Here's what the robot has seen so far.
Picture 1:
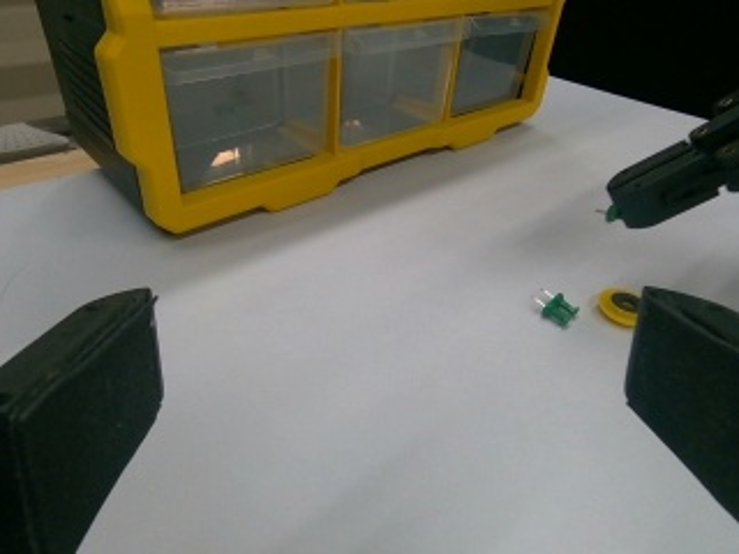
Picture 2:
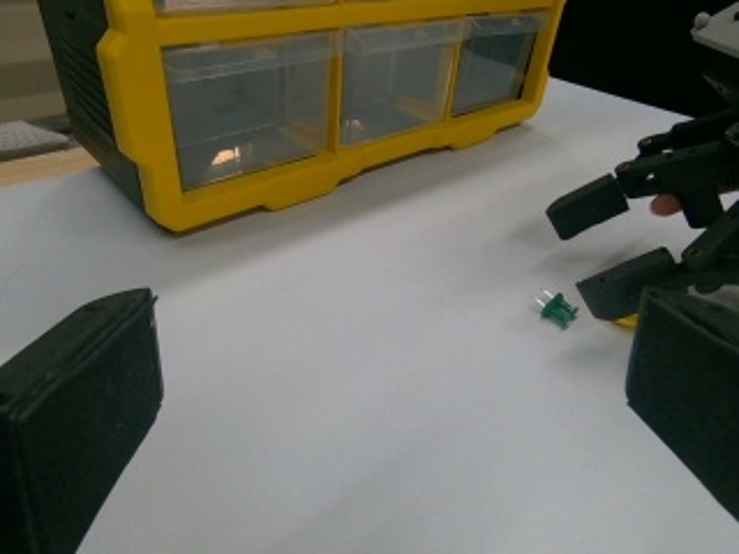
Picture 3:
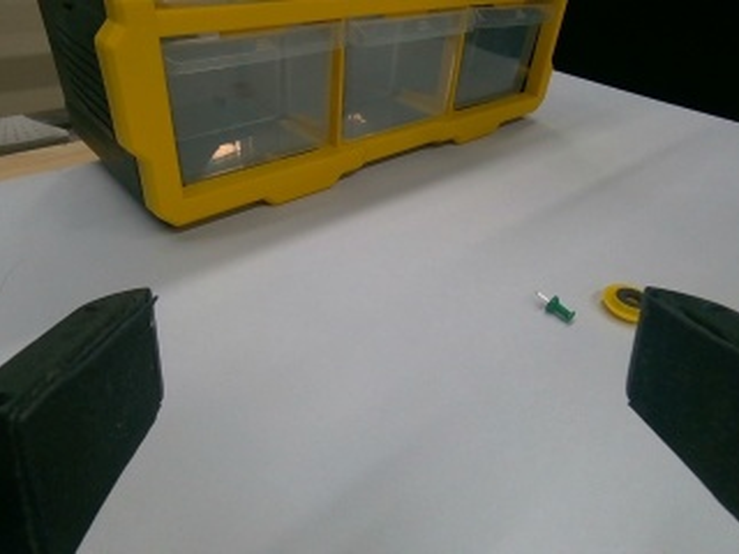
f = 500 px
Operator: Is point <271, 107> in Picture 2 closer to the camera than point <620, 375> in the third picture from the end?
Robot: no
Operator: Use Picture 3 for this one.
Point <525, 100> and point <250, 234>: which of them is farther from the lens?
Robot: point <525, 100>
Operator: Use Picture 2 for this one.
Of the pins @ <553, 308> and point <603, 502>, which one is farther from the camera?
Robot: the pins @ <553, 308>
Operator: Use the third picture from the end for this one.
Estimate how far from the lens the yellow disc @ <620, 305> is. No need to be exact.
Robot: 273 mm
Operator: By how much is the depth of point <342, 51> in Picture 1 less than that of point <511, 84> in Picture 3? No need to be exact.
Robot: 165 mm
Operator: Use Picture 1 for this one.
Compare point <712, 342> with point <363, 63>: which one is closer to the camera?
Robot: point <712, 342>
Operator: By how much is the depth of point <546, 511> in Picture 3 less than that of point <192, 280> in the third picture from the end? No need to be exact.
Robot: 92 mm
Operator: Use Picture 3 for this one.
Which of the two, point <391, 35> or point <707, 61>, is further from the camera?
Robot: point <707, 61>
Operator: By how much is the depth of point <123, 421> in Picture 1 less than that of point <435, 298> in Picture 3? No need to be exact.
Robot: 194 mm
